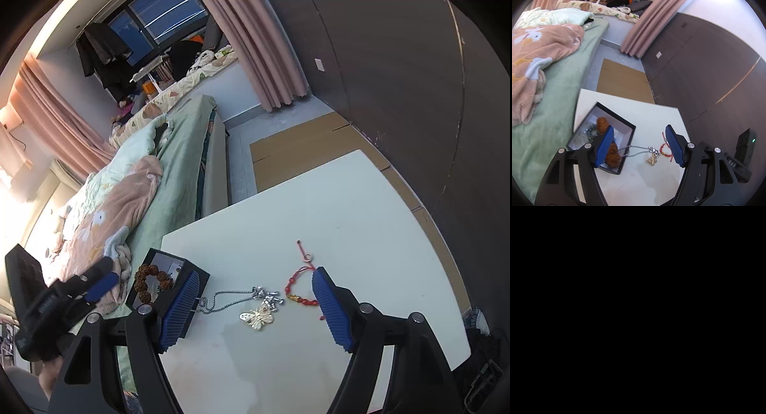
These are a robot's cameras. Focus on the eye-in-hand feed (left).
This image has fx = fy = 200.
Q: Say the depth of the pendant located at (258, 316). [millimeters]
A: 230 millimeters.
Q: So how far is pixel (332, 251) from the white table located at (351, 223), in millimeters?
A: 49 millimeters.
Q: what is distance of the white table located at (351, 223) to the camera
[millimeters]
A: 245 millimeters.
